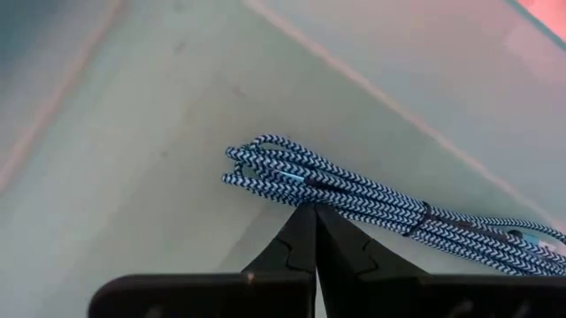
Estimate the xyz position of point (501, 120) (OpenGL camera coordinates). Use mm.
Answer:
(104, 20, -136)

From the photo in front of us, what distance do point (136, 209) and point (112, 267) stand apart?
0.084 feet

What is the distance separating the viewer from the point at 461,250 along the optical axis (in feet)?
0.406

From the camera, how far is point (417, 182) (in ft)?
0.431

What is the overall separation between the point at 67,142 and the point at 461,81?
0.171 meters

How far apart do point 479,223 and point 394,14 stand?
0.099 m

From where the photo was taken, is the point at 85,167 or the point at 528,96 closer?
the point at 85,167

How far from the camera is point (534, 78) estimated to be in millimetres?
137

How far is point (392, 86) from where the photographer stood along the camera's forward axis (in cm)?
12.7

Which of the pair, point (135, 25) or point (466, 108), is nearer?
point (135, 25)

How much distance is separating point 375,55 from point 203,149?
8.5 cm

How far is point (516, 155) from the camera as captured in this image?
0.138 metres

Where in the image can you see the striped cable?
(389, 208)

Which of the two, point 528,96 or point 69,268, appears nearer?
point 69,268

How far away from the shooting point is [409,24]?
0.127 m

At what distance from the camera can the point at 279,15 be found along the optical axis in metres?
0.119

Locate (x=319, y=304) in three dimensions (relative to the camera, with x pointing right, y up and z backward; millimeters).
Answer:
(15, -64, -128)

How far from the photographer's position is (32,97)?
0.108 m
